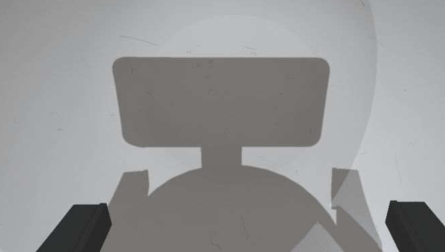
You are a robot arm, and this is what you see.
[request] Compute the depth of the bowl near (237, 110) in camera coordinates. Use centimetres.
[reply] Approximately 13.7 cm
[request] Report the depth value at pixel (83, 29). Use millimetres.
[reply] Approximately 112 mm
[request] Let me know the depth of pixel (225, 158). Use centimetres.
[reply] Approximately 14.9 cm
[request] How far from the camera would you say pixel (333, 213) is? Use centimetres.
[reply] Approximately 14.6 cm
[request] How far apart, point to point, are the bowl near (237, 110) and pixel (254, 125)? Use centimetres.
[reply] Approximately 0.9 cm
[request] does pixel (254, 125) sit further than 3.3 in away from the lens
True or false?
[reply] True
